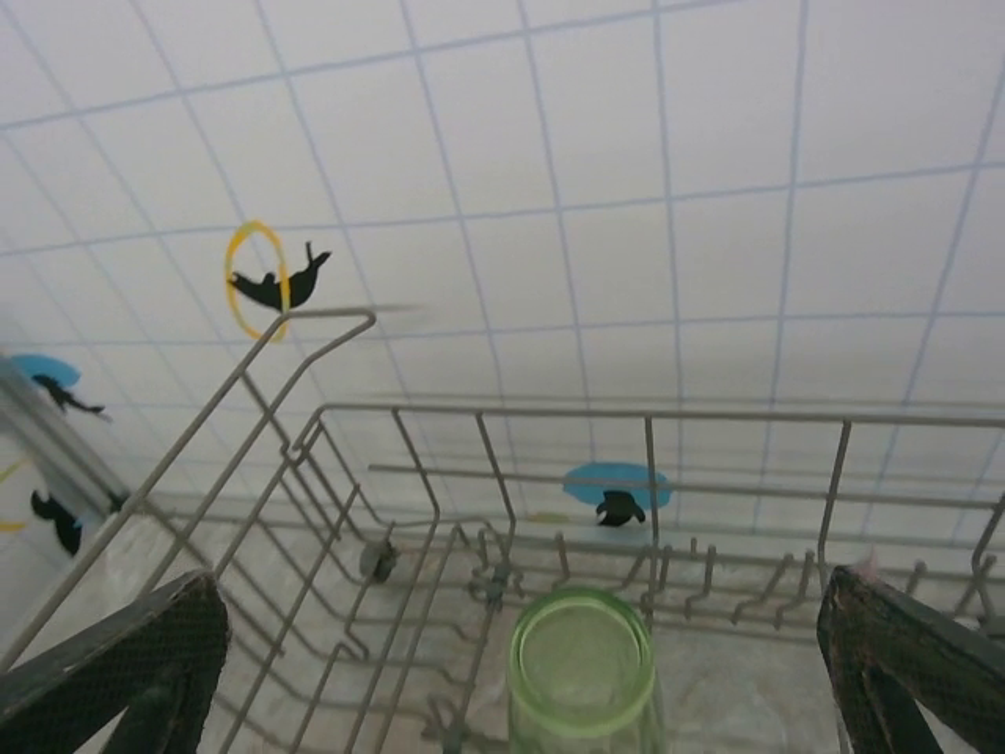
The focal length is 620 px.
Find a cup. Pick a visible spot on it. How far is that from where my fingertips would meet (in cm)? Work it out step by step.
Where the fingertips would meet: at (521, 602), depth ≈ 9.5 cm
Cup: at (581, 673), depth ≈ 24.6 cm
Ahead = object depth − fingertip depth = 24.6 − 9.5 = 15.1 cm
Right of the fingertips ≈ 2.7 cm
Down from the fingertips ≈ 8.4 cm
Distance = √(ahead² + right² + down²) = √(15.1² + 2.7² + 8.4²) = 17.5 cm
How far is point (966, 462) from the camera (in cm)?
40.6
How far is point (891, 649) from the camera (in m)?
0.077
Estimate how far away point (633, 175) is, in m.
0.331
